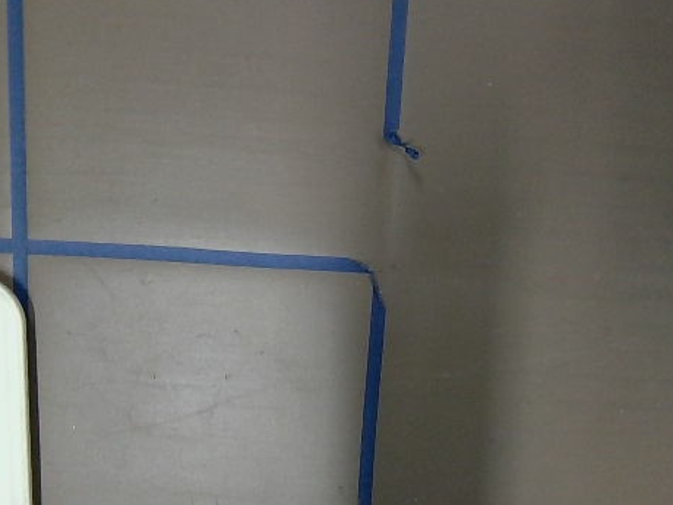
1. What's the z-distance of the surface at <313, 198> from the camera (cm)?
The surface at <313, 198> sits about 45.2cm away.
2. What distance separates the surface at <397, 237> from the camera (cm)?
Roughly 45.5cm from the viewpoint.
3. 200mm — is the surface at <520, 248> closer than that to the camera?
no
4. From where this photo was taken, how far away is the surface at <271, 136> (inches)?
Estimated at 17.6in.
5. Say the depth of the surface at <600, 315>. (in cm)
Roughly 46.1cm.
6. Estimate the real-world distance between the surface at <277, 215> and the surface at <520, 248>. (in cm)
I'd say 16.5cm.
